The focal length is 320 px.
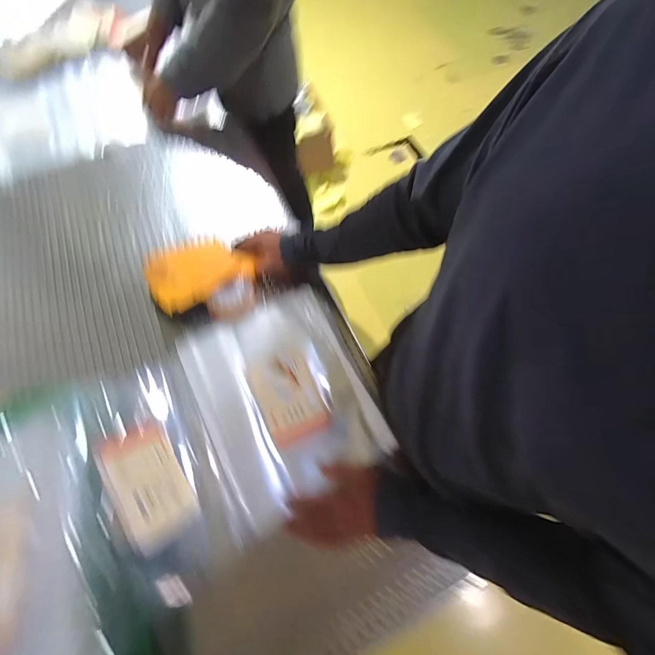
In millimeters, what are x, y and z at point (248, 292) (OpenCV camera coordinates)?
(-139, -62, 568)

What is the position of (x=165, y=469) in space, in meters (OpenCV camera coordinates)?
(-0.233, 0.205, 0.468)

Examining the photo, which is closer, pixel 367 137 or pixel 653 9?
pixel 653 9

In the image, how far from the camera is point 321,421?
0.502m

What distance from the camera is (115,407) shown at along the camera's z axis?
1.617 ft

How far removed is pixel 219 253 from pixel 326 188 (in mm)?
1446

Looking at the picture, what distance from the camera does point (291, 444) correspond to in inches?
19.24

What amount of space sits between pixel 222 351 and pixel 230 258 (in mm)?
166

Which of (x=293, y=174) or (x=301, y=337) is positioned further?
(x=293, y=174)

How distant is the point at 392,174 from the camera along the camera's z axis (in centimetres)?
209.1

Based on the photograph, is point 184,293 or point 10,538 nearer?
point 10,538

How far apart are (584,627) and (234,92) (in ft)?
3.751

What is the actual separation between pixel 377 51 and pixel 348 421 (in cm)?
258.6

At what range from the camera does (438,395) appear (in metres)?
0.355

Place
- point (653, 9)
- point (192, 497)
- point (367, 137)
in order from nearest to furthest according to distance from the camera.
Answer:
point (653, 9)
point (192, 497)
point (367, 137)

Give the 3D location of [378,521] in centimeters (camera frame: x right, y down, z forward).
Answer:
(6.9, 26.2, 43.5)

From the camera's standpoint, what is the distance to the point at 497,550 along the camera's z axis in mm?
368

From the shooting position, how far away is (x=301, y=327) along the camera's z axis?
55.2cm

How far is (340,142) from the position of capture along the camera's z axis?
1917 millimetres

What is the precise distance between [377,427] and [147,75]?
103.2 cm

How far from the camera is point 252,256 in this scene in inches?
22.77

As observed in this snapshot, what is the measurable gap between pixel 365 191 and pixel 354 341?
66.72 inches

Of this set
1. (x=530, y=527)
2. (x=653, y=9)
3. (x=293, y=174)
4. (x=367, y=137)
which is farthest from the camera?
(x=367, y=137)
